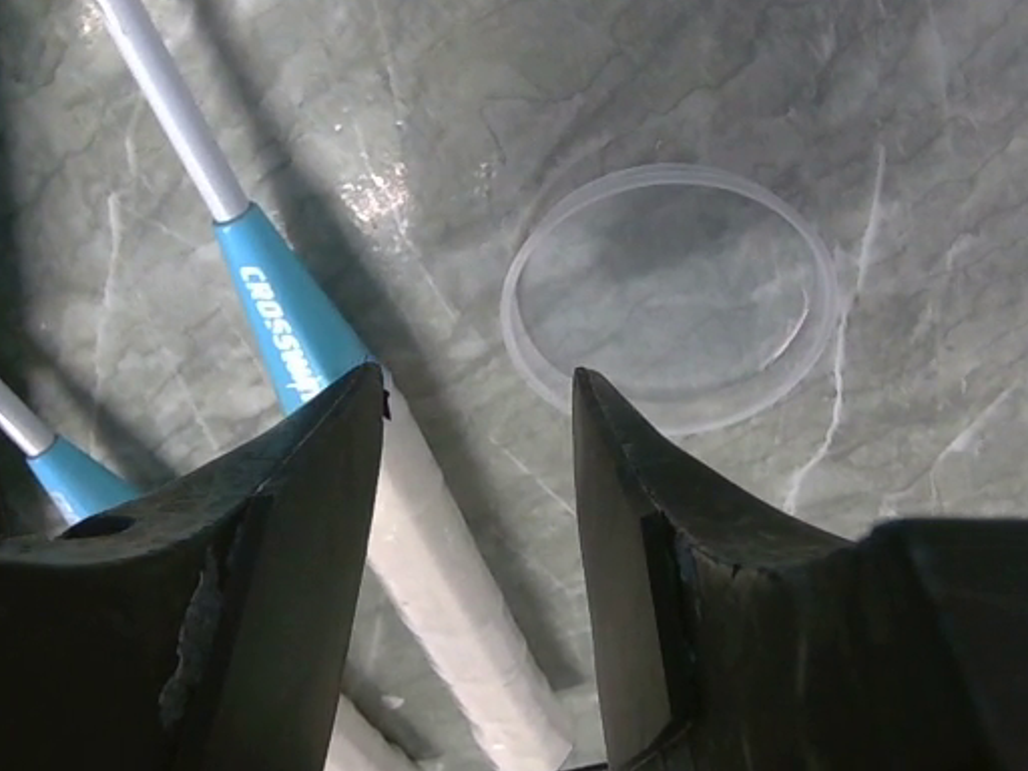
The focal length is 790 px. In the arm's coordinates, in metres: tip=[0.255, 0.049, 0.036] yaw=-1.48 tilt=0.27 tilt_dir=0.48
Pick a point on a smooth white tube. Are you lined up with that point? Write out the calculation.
Smooth white tube: at (422, 553)
Going straight down, the gripper lands at: (492, 299)
Offset right in the image ≈ -0.014 m
Offset up in the image ≈ -0.059 m
Image right, in the arm's axes = (cos(yaw), sin(yaw)) = (cos(-1.48), sin(-1.48)) = (0.091, -0.996)
Image up, in the arm's axes = (-sin(yaw), cos(yaw)) = (0.996, 0.091)
Move = offset right * image right + offset up * image up = -0.014 * (0.091, -0.996) + (-0.059) * (0.996, 0.091) = (-0.060, 0.009) m
Goal = tip + move = (0.255, 0.049) + (-0.060, 0.009) = (0.195, 0.058) m
Distance to move = sqrt((-0.060)^2 + 0.009^2) = 0.061 m
Lined up (within 0.02 m)? 0.061 >= 0.02, so no
